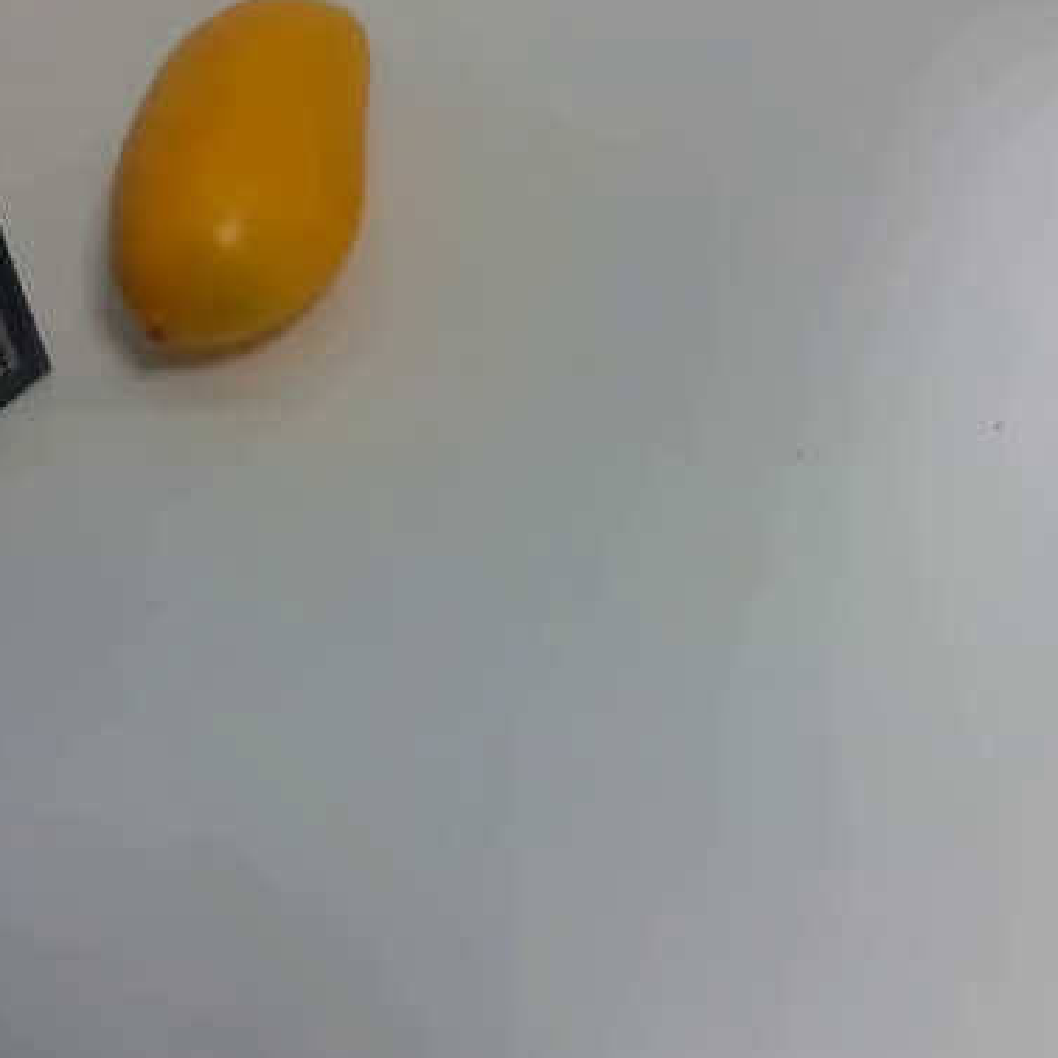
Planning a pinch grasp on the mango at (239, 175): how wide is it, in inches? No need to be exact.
3
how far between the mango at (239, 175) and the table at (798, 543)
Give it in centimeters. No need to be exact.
17
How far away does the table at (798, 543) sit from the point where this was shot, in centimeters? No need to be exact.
44
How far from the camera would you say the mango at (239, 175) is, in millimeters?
439
